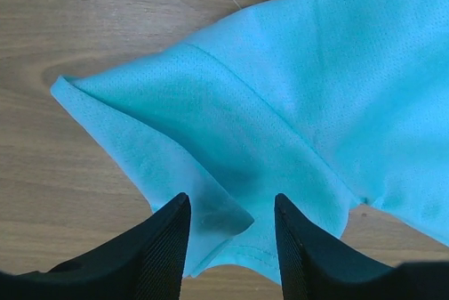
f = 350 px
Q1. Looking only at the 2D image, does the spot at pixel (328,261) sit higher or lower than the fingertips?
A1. The spot at pixel (328,261) is lower in the 2D image.

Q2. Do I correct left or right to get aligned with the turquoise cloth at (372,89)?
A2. Horizontally, the turquoise cloth at (372,89) is offset from the gripper to the right.

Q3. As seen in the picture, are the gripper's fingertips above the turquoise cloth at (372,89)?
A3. No.

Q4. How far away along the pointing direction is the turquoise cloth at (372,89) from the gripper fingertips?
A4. The remaining forward travel before the fingers are even with the turquoise cloth at (372,89) is 0.051 m.

